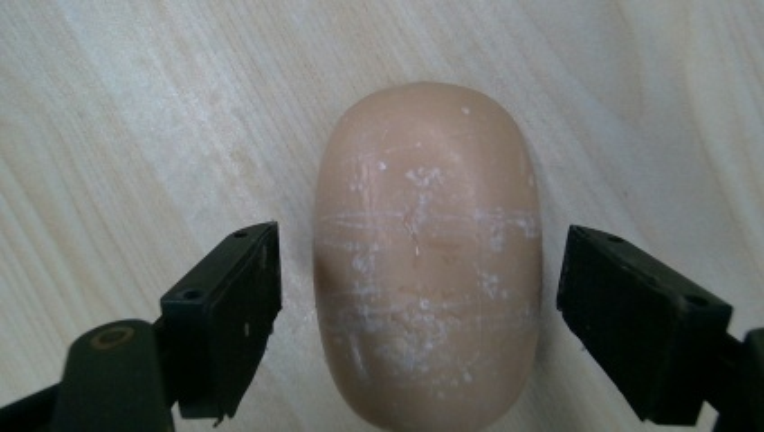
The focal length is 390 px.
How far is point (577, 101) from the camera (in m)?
0.112
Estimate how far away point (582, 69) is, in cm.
11.1
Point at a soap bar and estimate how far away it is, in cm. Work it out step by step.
Position in the image: (427, 225)
Edge pixels: (314, 257), (539, 257)
Span in pixels = 539 − 314 = 225 px
Actual span ≈ 5.5 cm
Distance from the camera = focal length × actual span ÷ span in pixels = 390 × 5.5 ÷ 225 = 9.5 cm
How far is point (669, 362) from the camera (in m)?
0.064
